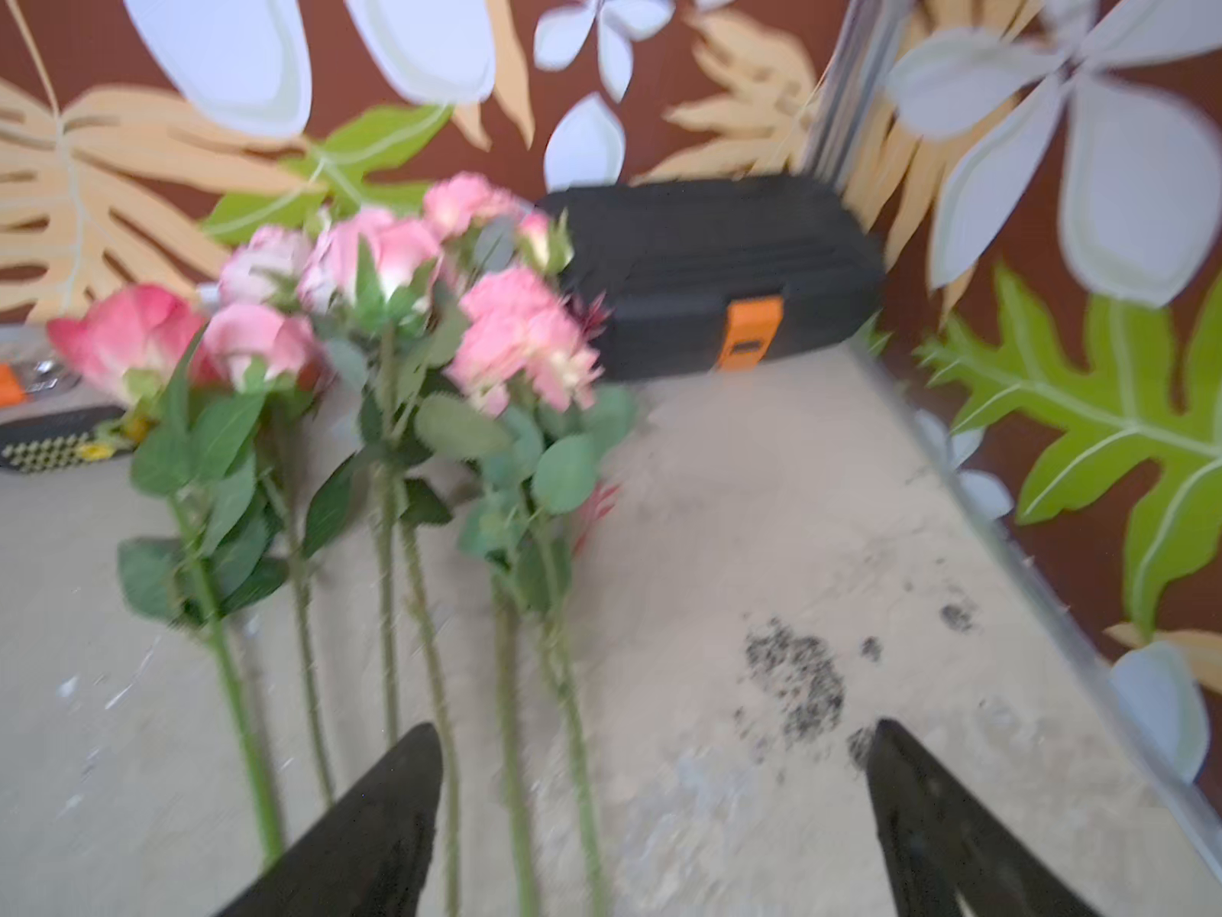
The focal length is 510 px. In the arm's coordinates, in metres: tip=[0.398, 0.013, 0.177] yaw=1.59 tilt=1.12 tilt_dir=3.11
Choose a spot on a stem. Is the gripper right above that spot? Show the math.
Stem: pixel (269, 832)
Spot straight below the gripper: (615, 823)
Offset right in the image ≈ -0.141 m
Offset up in the image ≈ -0.006 m
Image right, in the arm's axes = (cos(yaw), sin(yaw)) = (cos(1.59), sin(1.59)) = (-0.019, 1.000)
Image up, in the arm's axes = (-sin(yaw), cos(yaw)) = (-1.000, -0.019)
Move = offset right × image right + offset up × image up = -0.141 × (-0.019, 1.000) + (-0.006) × (-1.000, -0.019) = (0.009, -0.141) m
New position = tip + move = (0.398, 0.013) + (0.009, -0.141) = (0.407, -0.128) m
Distance to move = √(0.009² + (-0.141)²) = 0.141 m
Lined up (within 0.02 m)? 0.141 ≥ 0.02, so no
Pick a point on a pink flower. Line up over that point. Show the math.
Pink flower: pixel (137, 329)
Spot straight below the gripper: (615, 823)
Offset right in the image ≈ -0.261 m
Offset up in the image ≈ 0.189 m
Image right, in the arm's axes = (cos(yaw), sin(yaw)) = (cos(1.59), sin(1.59)) = (-0.019, 1.000)
Image up, in the arm's axes = (-sin(yaw), cos(yaw)) = (-1.000, -0.019)
Move = offset right × image right + offset up × image up = -0.261 × (-0.019, 1.000) + 0.189 × (-1.000, -0.019) = (-0.184, -0.265) m
New position = tip + move = (0.398, 0.013) + (-0.184, -0.265) = (0.214, -0.252) m
Distance to move = √((-0.184)² + (-0.265)²) = 0.323 m
Lined up before the move (within 0.02 m)? 0.323 ≥ 0.02, so no
